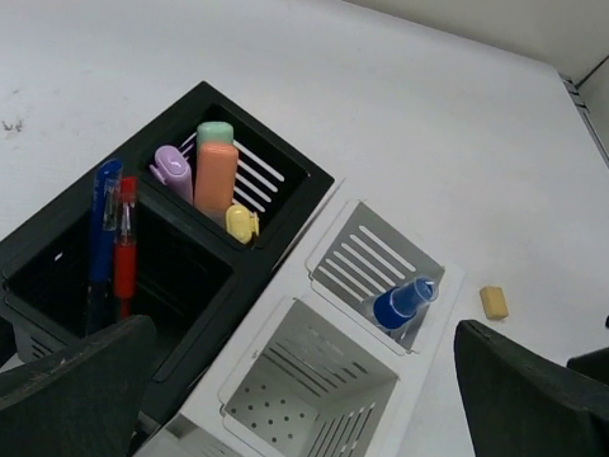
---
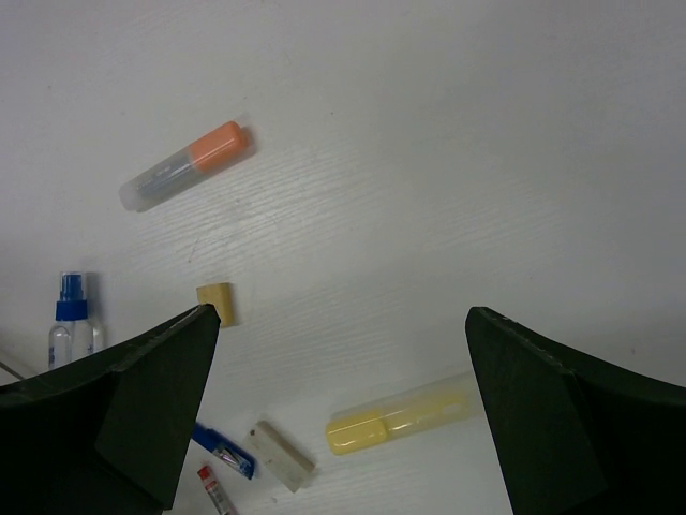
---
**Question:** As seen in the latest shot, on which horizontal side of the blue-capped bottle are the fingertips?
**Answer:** right

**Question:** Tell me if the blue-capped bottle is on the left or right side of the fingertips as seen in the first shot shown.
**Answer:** right

